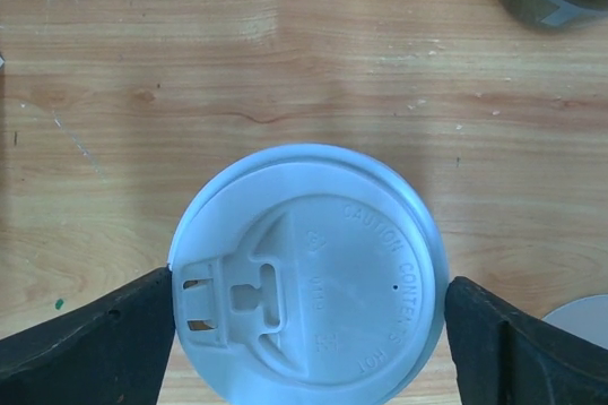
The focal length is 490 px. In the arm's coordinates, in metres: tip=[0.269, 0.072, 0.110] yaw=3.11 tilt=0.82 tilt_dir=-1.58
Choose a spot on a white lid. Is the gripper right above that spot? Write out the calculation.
White lid: pixel (309, 261)
Spot straight below the gripper: (310, 281)
Error right in the image: about 0.000 m
Error up in the image: about 0.007 m
Image right, in the arm's axes = (cos(yaw), sin(yaw)) = (cos(3.11), sin(3.11)) = (-1.000, 0.032)
Image up, in the arm's axes = (-sin(yaw), cos(yaw)) = (-0.032, -1.000)
Move = error right * image right + error up * image up = 0.000 * (-1.000, 0.032) + 0.007 * (-0.032, -1.000) = (0.000, -0.007) m
New position = tip + move = (0.269, 0.072) + (0.000, -0.007) = (0.269, 0.065) m
Length of the move = sqrt(0.000^2 + (-0.007)^2) = 0.007 m
Lined up (within 0.02 m)? 0.007 < 0.02, so yes
